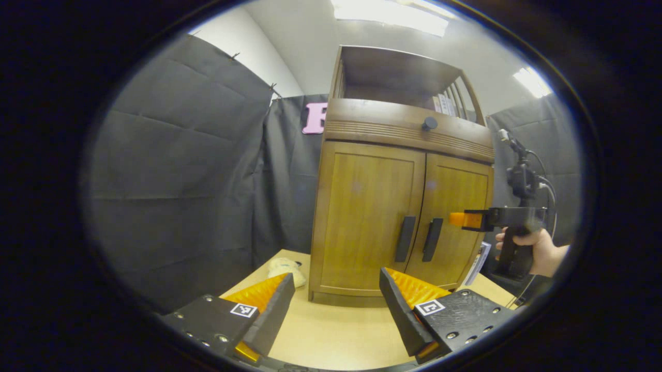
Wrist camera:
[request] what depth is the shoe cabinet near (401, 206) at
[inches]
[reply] The shoe cabinet near (401, 206) sits 20.0 in from the camera.
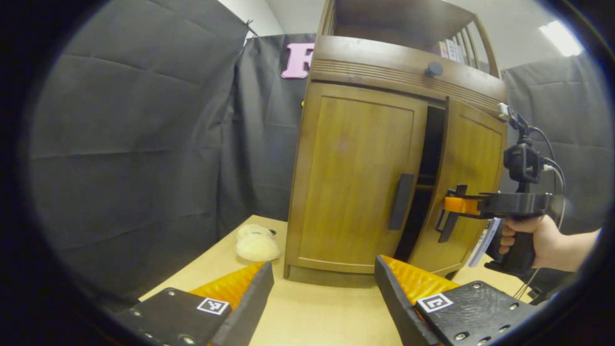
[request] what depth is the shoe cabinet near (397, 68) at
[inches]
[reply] The shoe cabinet near (397, 68) sits 17.5 in from the camera.
